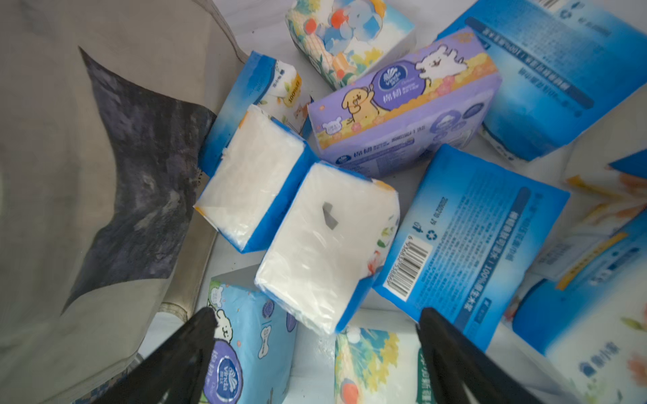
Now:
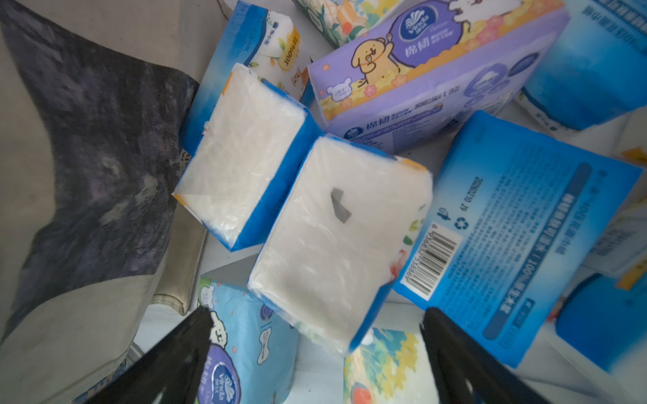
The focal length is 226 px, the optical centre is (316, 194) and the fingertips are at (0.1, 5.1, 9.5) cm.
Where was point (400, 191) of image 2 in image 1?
[375, 205]
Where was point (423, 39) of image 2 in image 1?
[397, 90]
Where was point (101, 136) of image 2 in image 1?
[142, 158]
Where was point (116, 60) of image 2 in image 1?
[155, 99]
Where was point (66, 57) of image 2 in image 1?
[122, 99]
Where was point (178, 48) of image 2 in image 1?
[202, 89]
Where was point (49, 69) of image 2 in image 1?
[113, 109]
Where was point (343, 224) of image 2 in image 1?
[331, 231]
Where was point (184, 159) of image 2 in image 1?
[200, 177]
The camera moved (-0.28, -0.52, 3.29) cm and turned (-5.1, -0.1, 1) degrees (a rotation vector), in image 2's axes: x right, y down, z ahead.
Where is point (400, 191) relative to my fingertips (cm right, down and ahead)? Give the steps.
In image 1: (375, 205)
Lens distortion: small
Without the rotation = (375, 205) rotated by (5.1, 0.1, -1) degrees = (375, 184)
Parallax in x = 375 - 400 = -25 px
Pixels from centre = 375 - 316 = 59 px
Depth = (focal length * move right - pixels from centre * move ahead) / parallax = (226 * (-0.28) - 59 * 3.29) / (-25) = (-63.28 - 194.11) / (-25) = -257.39 / (-25) = 10.3 cm
Right of the camera = (x - centre x) * depth / focal length = (400 - 316) * 10.3 / 226 = 3.8 cm
Down from the camera = (y - centre y) * depth / focal length = (191 - 194) * 10.3 / 226 = -0.1 cm
Offset = (right, down, depth) - fingertips = (3.8, -0.1, 10.3) - (0.1, 5.1, 9.5) = (3.7, -5.2, 0.8) cm
Would closing now pinch that exact spot? no
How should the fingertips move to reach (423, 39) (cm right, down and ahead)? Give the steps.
In image 1: (397, 90)
Lens distortion: small
Without the rotation = (397, 90) rotated by (5.1, 0.1, -1) degrees = (399, 63)
Parallax in x = 399 - 423 = -24 px
Pixels from centre = 399 - 316 = 83 px
Depth = (focal length * move right - pixels from centre * move ahead) / parallax = (226 * (-0.28) - 83 * 3.29) / (-24) = (-63.28 - 273.07) / (-24) = -336.35 / (-24) = 14.0 cm
Right of the camera ≈ 6.7 cm
Down from the camera ≈ -8.9 cm
Offset = (right, down, depth) - fingertips = (6.7, -8.9, 14.0) - (0.1, 5.1, 9.5) = (6.6, -14.0, 4.5) cm
Would closing now pinch that exact spot? no
